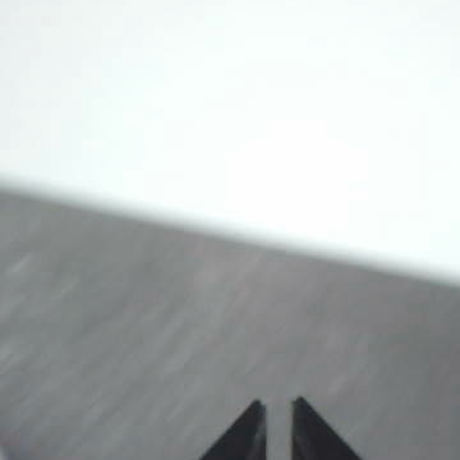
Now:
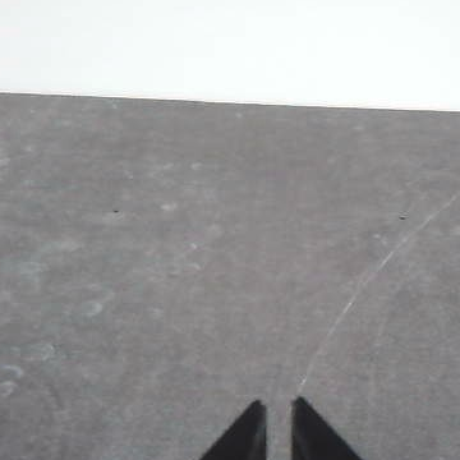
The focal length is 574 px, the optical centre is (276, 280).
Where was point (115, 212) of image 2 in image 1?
[297, 380]
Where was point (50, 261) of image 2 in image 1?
hidden
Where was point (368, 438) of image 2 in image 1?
out of view
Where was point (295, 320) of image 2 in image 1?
out of view
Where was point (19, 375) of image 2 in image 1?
out of view
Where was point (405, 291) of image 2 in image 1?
out of view
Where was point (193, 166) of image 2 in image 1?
[362, 340]
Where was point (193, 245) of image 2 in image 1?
[353, 428]
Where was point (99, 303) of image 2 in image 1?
out of view
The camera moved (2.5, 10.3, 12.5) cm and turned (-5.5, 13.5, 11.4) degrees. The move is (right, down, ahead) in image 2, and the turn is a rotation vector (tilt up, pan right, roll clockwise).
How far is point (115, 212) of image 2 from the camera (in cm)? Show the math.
Match in image 1: (297, 380)
Lens distortion: small
Without the rotation = (297, 380) rotated by (5.5, -13.5, -11.4) degrees = (176, 333)
Disparity in y = 333 - 212 = 121 px
Pixels from centre = 333 - 280 = 53 px
Depth = (focal length * move down - pixels from centre * move ahead) / disparity = (574 * 10.3 - 53 * 12.5) / 121 = (5912.2 - 662.5) / 121 = 5249.7 / 121 = 43.4 cm
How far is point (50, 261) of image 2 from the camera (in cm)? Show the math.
Match in image 1: hidden, so can't triangulate
Depth ≈ 38.0 cm
